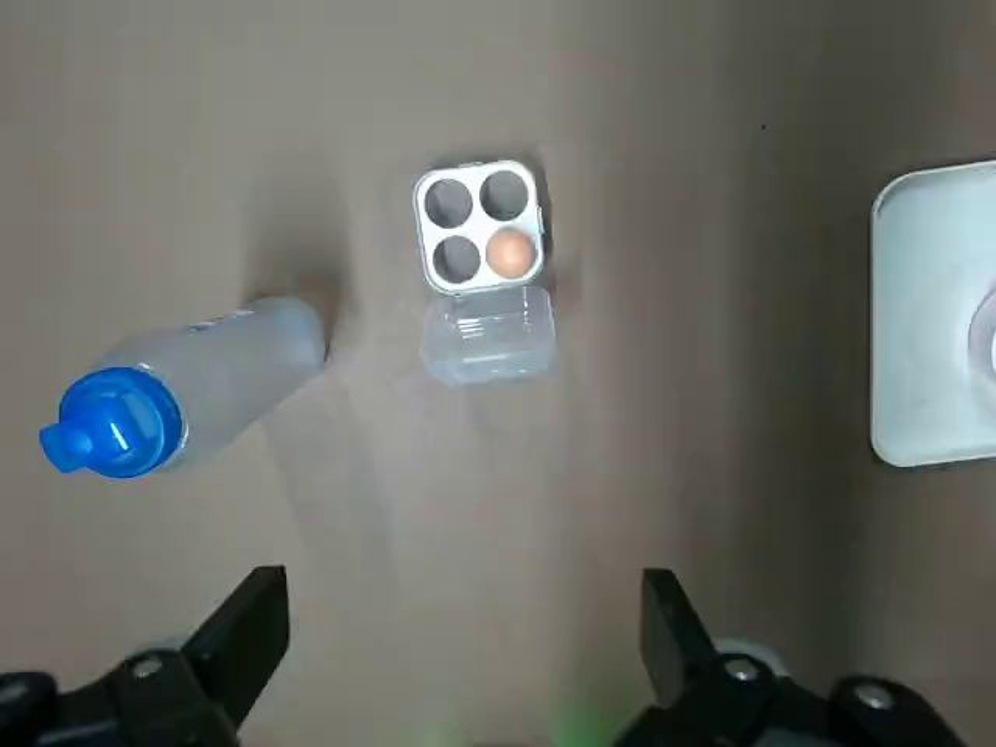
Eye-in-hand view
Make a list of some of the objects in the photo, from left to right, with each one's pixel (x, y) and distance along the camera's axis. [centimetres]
1. clear plastic bottle: [168, 399]; 33.3 cm
2. egg carton: [458, 209]; 51.4 cm
3. brown egg: [509, 252]; 48.4 cm
4. white plastic tray: [934, 231]; 52.2 cm

